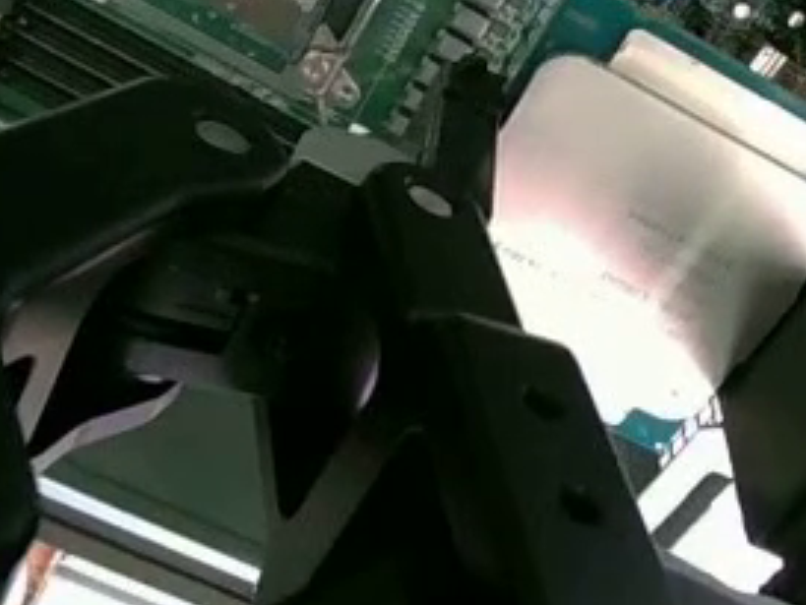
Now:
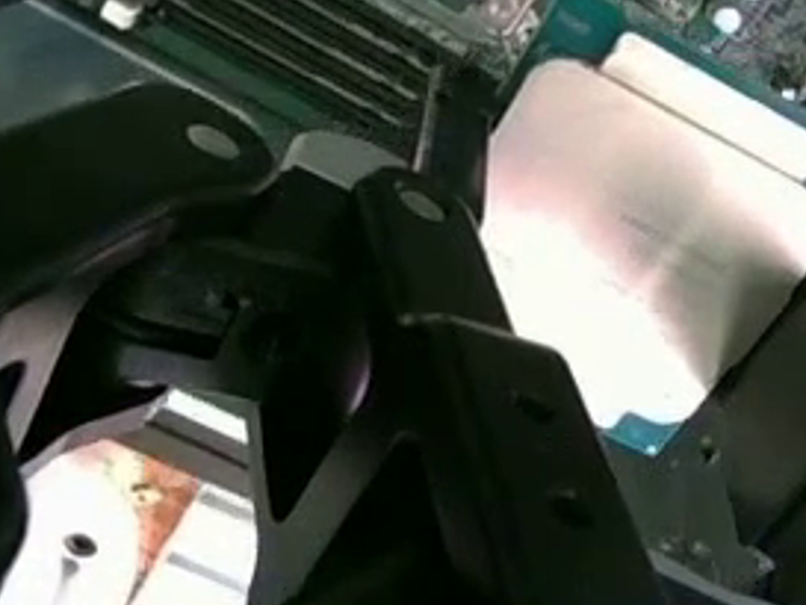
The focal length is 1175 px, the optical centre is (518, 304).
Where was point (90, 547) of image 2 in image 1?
out of view
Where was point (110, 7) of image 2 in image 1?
out of view
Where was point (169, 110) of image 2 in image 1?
on the gripper
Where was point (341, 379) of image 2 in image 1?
on the gripper
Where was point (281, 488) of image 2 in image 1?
on the gripper
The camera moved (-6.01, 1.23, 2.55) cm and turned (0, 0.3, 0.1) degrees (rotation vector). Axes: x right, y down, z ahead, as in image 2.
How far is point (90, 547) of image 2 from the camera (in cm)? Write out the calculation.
Match in image 1: out of view, so can't triangulate
Depth ≈ 45.4 cm
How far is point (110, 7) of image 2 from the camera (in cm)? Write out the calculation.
Match in image 1: out of view, so can't triangulate
Depth ≈ 32.2 cm
